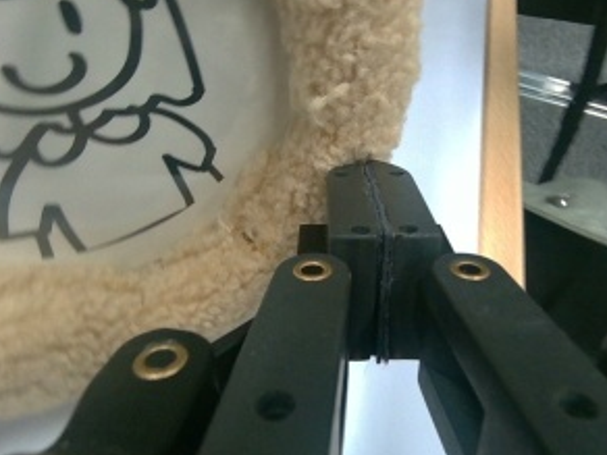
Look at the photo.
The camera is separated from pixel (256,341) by 6.4 centimeters.
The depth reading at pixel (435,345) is 8.0 centimeters.
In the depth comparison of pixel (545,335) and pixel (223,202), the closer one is pixel (545,335).
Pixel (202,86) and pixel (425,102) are 8.6 centimeters apart.
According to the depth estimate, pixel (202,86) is 16.2 centimeters from the camera.
